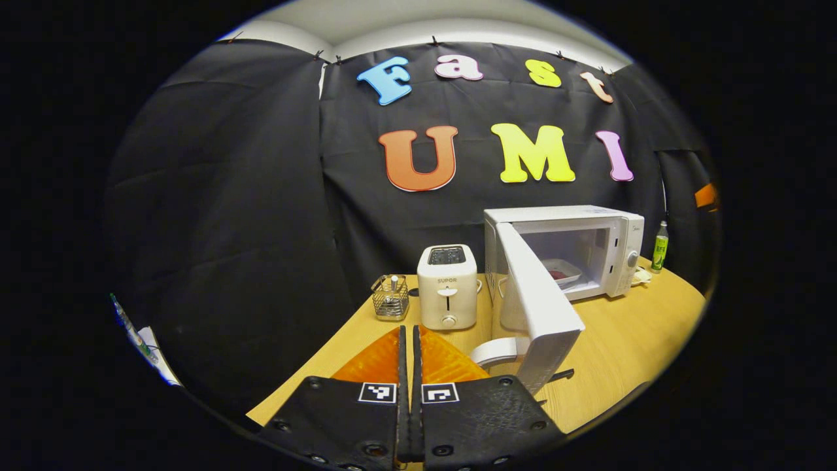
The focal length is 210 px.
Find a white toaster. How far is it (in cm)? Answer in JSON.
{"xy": [446, 270], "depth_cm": 39.6}
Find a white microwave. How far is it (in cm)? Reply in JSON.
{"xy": [571, 267], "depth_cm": 50.7}
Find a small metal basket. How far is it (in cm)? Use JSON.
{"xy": [390, 299], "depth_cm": 47.0}
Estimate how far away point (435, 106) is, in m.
0.733
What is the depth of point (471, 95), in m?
0.703
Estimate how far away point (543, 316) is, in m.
0.095
